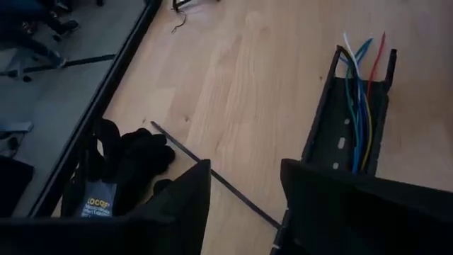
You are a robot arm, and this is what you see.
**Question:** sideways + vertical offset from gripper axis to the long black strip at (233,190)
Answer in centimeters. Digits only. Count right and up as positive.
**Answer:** (-0.5, -8.4)

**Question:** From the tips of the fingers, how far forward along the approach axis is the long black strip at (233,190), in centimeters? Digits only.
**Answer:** 10.4

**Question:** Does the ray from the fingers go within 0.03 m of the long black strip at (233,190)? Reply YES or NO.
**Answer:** NO

